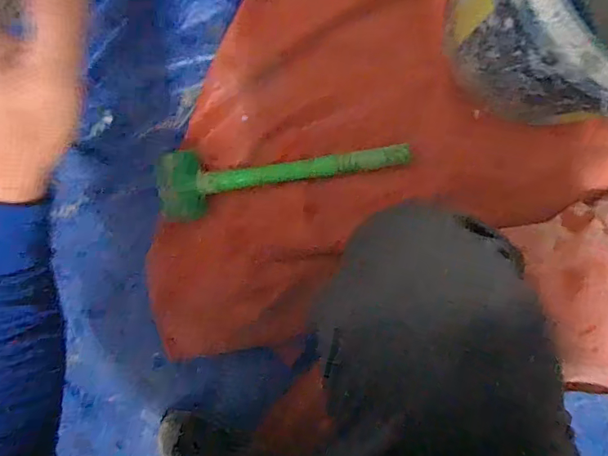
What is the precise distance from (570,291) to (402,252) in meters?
0.22

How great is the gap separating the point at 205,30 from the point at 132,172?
0.23 meters

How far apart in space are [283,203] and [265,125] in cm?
11.3

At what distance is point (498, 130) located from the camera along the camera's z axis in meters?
0.66

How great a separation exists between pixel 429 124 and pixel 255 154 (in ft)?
0.84

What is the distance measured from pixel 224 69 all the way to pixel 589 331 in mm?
564

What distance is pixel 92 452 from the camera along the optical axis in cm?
69.7

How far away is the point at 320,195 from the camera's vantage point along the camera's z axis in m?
0.68

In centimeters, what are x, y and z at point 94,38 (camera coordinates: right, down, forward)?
(-26.7, -24.2, 60.0)

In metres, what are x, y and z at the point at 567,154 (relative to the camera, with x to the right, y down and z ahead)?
(0.358, -0.100, 0.640)

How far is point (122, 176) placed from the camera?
2.284 ft

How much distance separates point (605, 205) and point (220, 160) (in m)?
0.52

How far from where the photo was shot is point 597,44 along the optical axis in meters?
0.36

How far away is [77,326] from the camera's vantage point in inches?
27.56

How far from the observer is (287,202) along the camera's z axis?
0.67 meters

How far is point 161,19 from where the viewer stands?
0.63 meters

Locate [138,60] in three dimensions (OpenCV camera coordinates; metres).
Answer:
(-0.229, -0.231, 0.651)

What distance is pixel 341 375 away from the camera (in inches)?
26.56
